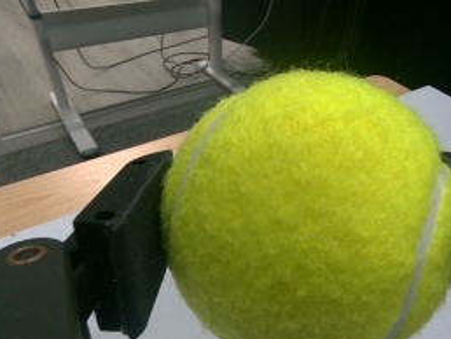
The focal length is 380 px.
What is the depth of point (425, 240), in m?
0.08
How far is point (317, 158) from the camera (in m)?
0.07
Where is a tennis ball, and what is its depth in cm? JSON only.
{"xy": [312, 203], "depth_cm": 7.4}
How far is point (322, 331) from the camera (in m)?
0.08
